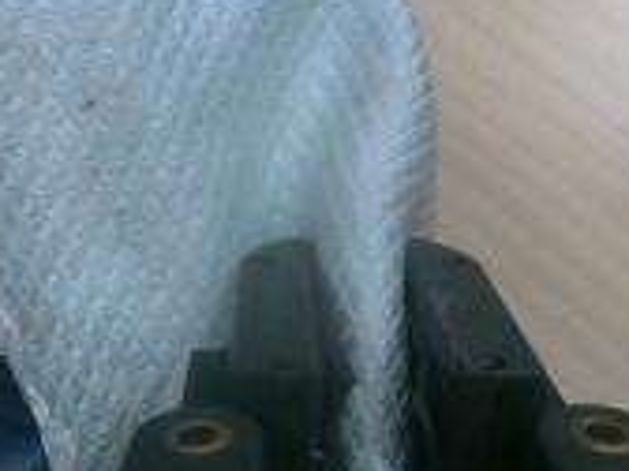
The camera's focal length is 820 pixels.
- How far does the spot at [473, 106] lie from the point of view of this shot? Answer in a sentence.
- The distance from the camera to the spot at [473, 106] is 0.217 m.
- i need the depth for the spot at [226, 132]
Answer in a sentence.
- The camera depth at the spot at [226, 132] is 0.095 m.
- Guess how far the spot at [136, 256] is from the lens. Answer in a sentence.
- The range from the camera to the spot at [136, 256] is 0.090 m.
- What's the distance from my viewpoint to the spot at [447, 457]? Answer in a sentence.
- The spot at [447, 457] is at a depth of 0.074 m.
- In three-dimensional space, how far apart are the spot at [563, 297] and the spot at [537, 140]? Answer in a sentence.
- The 3D distance between the spot at [563, 297] and the spot at [537, 140] comes to 0.044 m.
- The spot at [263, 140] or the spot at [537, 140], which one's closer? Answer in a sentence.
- Of the spot at [537, 140] and the spot at [263, 140], nearest the camera position is the spot at [263, 140].
